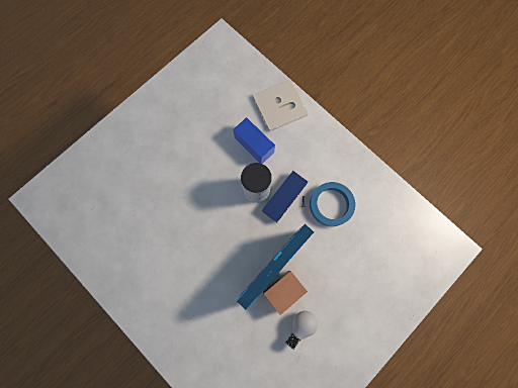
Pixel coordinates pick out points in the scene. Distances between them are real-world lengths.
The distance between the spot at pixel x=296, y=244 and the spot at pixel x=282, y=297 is 13.4 centimeters.
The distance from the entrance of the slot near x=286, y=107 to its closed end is 1.1 centimeters.
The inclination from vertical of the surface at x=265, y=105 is 89 deg.
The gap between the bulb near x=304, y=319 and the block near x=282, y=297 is 2.5 centimeters.
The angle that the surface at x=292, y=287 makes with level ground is 0 deg.
